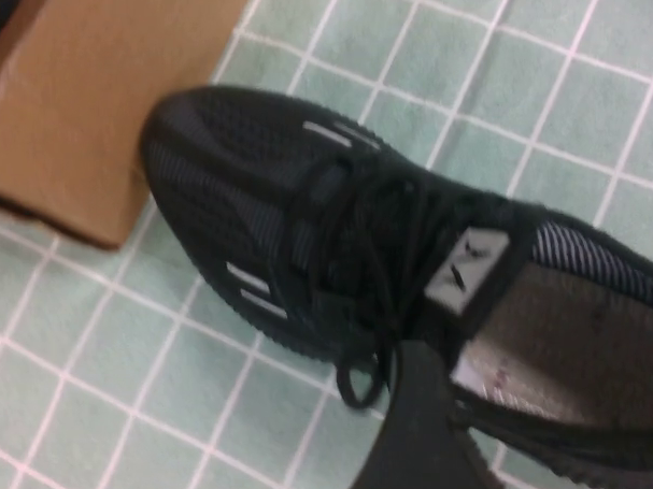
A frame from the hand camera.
Find the real distance, not the image one, between the shoe at (298, 223) and the spot at (185, 59). Round it. Say it as you would aloud.
Eleven centimetres
Find the real distance, not the image one, between the spot at (463, 262) and the spot at (480, 355). Round it. Say it as you would aloud.
Nine centimetres
Find the real distance, not the image one, between the spot at (142, 429) and the spot at (281, 293). Round it. Say it as you would aloud.
Eleven centimetres
Find the real distance, not the image one, between the spot at (45, 412) and the spot at (635, 437). Round it. Say it as you would aloud.
Twenty-six centimetres
